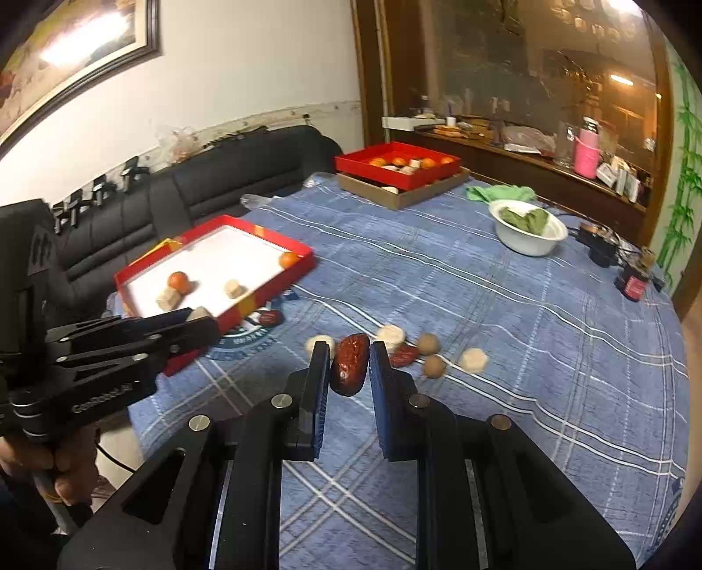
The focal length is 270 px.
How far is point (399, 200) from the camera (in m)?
0.523
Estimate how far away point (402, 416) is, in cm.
6.9
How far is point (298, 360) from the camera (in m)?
0.267
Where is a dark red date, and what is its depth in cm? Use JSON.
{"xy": [350, 371], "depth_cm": 11.1}
